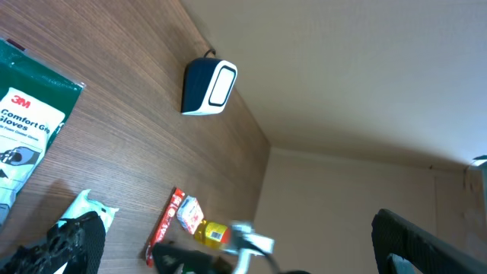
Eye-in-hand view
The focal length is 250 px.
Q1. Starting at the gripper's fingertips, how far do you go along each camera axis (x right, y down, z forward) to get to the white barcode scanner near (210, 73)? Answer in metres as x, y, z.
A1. -0.062, -0.154, 0.369

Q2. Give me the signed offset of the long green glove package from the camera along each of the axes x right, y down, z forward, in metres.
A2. -0.221, -0.046, 0.264

